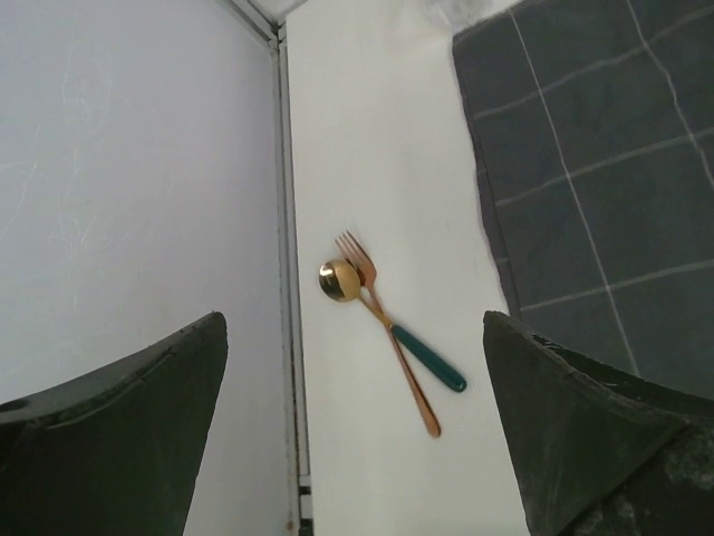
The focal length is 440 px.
What is the distance between the camera and pixel (68, 332)? Measure in inches. Roughly is fine. The camera is separated from pixel (68, 332) by 13 in.
what is distance of pixel (484, 363) to the camera
Measure in inches. Roughly is fine. In this image, the depth of pixel (484, 363) is roughly 14 in.
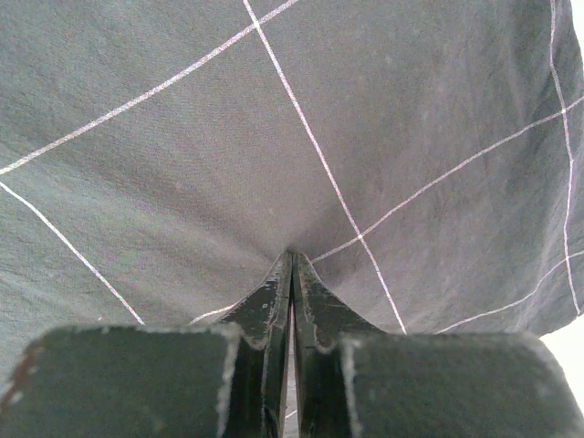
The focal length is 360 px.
What is the distance between the camera and pixel (128, 72)? Measure in inches. Roughly is fine. The camera is separated from pixel (128, 72) by 4 in.
what is distance of pixel (292, 192) to the camera
Measure in inches. Roughly is fine. In this image, the depth of pixel (292, 192) is roughly 5 in.
